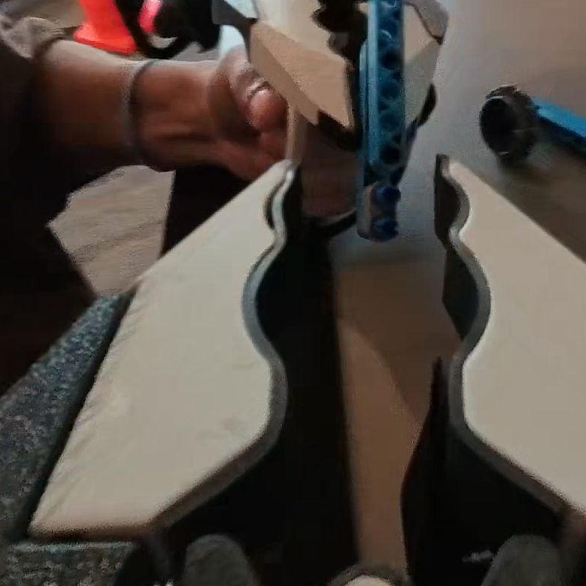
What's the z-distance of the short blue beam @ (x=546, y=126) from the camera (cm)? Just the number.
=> 30
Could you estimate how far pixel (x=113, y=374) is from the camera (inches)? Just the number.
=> 3
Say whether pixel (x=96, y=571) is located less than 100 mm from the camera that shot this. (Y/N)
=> Y.
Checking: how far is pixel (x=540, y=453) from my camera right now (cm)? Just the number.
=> 7
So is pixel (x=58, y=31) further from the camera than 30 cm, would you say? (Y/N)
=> Y.
